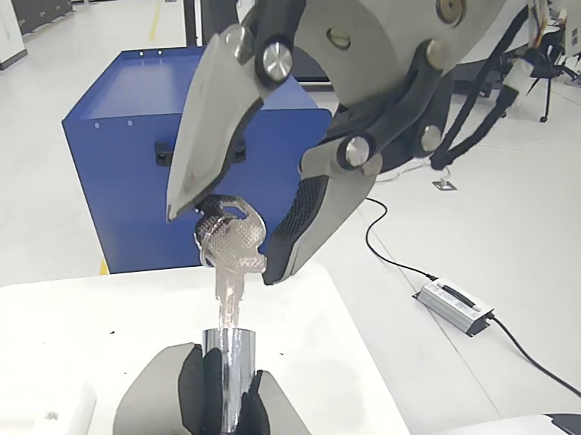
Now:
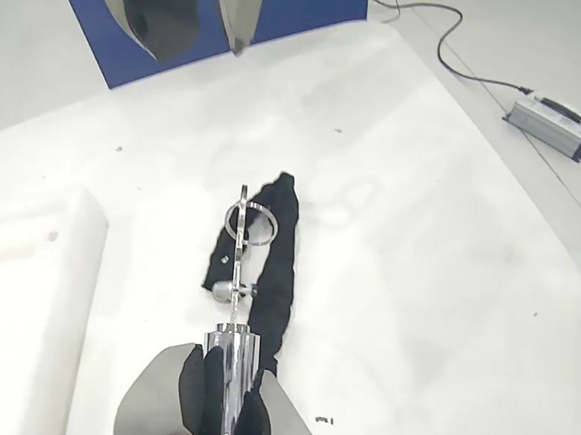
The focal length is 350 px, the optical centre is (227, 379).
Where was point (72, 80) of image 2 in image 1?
[65, 203]
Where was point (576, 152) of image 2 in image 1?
[469, 329]
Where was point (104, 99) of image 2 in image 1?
[103, 281]
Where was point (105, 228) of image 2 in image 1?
[93, 406]
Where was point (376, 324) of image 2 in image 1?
out of view
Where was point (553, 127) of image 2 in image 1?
[451, 309]
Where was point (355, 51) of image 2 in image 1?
[297, 286]
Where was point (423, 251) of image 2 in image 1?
out of view
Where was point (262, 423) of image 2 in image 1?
on the gripper
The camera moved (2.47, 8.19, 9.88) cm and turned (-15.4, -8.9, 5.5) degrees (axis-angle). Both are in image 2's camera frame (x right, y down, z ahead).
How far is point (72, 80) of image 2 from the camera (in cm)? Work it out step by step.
In image 1: (65, 203)
Lens distortion: too large to triangulate
Depth ≈ 174.3 cm
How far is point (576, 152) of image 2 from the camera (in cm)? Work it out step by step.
In image 1: (469, 329)
Lens distortion: too large to triangulate
Depth ≈ 96.0 cm
